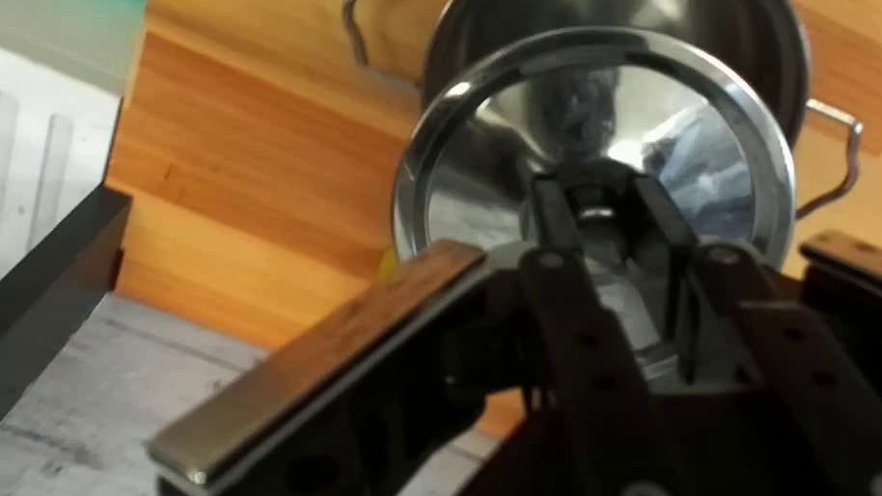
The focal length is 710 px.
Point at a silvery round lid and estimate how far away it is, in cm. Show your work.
Pixel: (582, 96)
Endpoints: (409, 142), (787, 146)
Size in the image = sqrt((787 - 409)**2 + (146 - 142)**2) = 378 px
True size ~ 9.2 cm
Distance = focal length * true size / size in the image = 710 * 9.2 / 378 = 17.3 cm
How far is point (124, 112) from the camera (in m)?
0.237
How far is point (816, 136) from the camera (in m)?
0.221
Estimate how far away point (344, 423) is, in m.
0.088
